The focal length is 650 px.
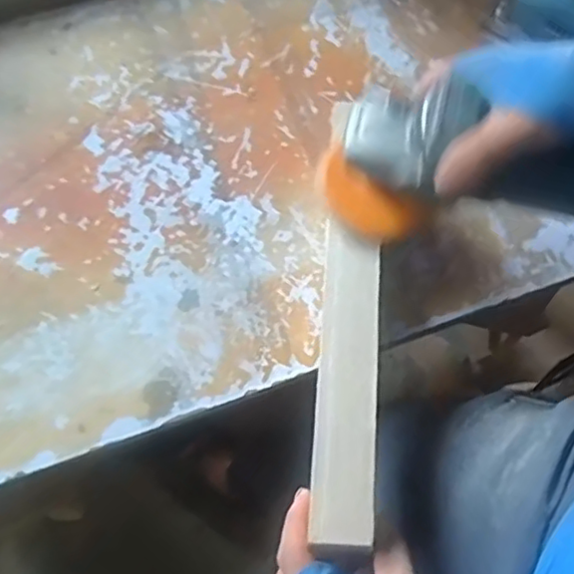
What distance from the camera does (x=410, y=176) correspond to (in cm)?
41.0

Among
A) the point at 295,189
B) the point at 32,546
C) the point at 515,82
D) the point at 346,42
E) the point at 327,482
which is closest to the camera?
the point at 515,82

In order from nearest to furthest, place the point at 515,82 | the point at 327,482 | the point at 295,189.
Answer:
the point at 515,82, the point at 327,482, the point at 295,189

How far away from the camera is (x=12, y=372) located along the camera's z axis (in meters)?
0.519

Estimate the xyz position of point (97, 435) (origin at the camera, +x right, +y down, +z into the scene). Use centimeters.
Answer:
(-13.9, 10.9, 49.7)

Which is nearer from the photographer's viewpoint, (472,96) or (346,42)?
(472,96)

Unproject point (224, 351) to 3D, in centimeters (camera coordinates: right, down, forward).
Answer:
(-4.8, 5.0, 51.6)

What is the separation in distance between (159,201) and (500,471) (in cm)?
35.0

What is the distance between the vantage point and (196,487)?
1145mm

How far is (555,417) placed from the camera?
0.452 m

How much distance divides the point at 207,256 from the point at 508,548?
31.4 cm

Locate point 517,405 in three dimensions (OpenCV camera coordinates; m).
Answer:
(0.182, 0.093, 0.500)

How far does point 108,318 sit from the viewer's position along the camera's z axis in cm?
53.1

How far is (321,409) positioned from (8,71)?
1.467 feet

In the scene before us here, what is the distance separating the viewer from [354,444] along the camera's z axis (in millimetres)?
428

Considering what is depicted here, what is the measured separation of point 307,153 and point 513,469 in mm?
314

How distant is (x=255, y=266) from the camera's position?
0.539 meters

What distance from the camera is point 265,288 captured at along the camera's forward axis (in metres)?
0.531

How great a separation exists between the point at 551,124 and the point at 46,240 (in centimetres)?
41.3

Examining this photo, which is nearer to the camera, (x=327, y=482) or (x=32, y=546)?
(x=327, y=482)

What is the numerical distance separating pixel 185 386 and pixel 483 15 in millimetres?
445

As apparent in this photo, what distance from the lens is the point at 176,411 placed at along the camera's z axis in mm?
501

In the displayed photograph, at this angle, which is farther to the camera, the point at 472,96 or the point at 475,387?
the point at 475,387
